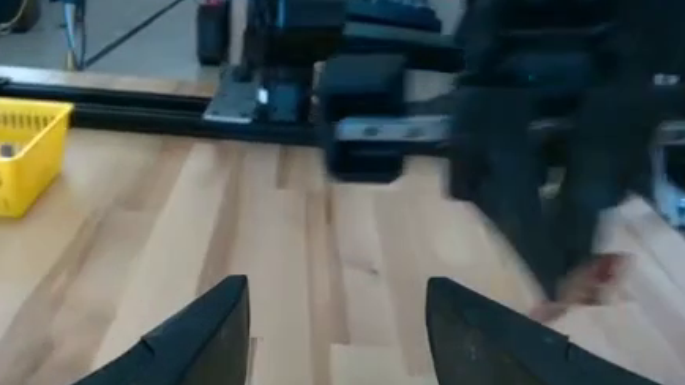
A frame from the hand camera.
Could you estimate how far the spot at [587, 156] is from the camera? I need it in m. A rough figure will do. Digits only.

0.19

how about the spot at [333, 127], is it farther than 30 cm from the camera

no

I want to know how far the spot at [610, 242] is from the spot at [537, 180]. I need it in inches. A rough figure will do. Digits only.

12

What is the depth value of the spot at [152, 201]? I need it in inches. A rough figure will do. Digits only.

16

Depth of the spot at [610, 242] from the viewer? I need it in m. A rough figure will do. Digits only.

0.45

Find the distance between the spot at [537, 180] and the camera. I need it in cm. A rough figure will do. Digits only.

19

